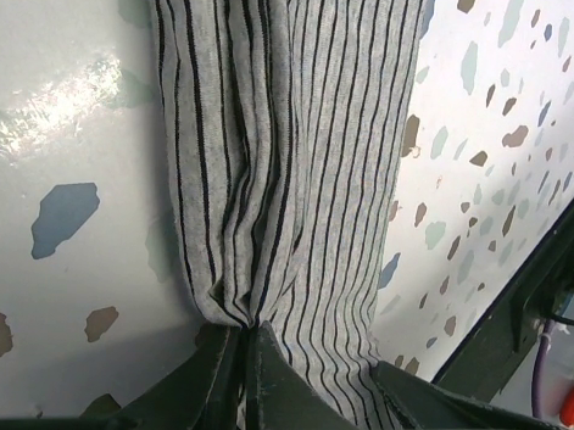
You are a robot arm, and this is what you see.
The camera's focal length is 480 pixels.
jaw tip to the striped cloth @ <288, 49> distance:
81 mm
